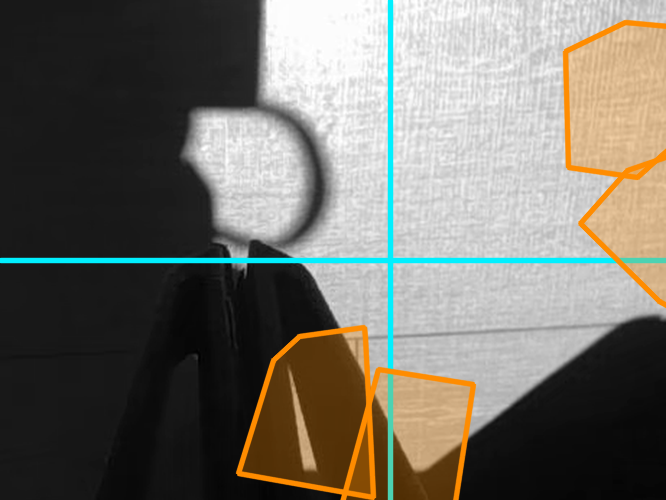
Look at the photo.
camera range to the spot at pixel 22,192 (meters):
0.430
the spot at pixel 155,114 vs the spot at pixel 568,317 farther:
spot at pixel 568,317
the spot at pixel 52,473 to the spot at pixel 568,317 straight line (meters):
0.276
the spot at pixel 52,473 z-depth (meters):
0.483
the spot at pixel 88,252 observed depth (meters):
0.444
